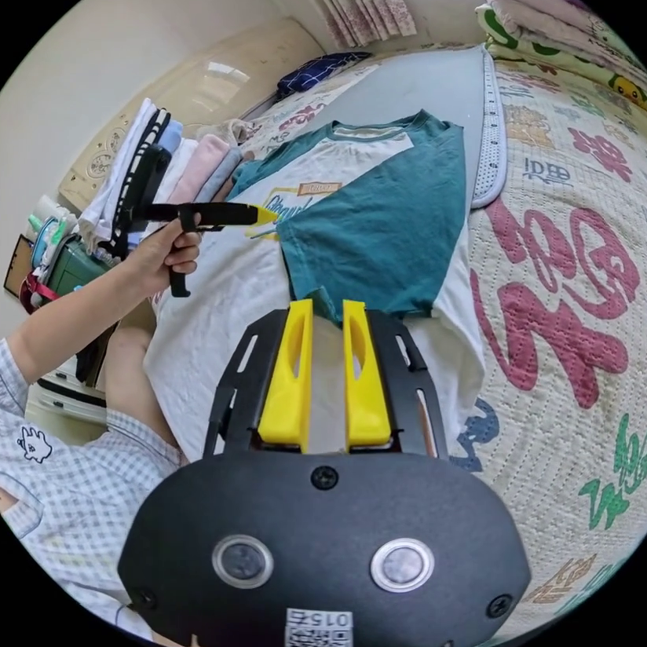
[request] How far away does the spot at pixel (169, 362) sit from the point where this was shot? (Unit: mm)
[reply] I'd estimate 349 mm.
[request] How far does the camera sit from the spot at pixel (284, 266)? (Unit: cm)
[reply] Looks like 27.4 cm.
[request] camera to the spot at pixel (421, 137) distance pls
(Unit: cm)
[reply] Estimated at 24.6 cm.
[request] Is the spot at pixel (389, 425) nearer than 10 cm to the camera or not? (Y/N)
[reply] Y.
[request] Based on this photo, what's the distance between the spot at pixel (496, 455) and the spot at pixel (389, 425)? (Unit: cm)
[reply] About 16.1 cm apart.
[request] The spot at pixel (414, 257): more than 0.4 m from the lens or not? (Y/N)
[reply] N.
